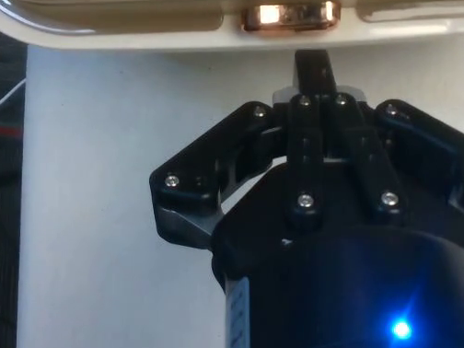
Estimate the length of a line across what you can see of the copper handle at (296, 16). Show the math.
Physical span ≈ 4.3 cm
Edge pixels: (241, 20), (339, 14)
Span in the image = √((339 − 241)² + (20 − 14)²) = 98 px
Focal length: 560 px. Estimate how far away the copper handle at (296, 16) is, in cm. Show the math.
Depth = focal length × physical span / span in the image = 560 × 4.3 / 98 = 24.6 cm
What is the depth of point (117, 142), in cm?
42.0
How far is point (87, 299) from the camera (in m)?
0.434
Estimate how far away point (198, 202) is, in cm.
16.4
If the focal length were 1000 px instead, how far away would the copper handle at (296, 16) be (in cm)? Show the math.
Depth = focal length × physical span / span in the image = 1000 × 4.3 / 98 = 43.9 cm
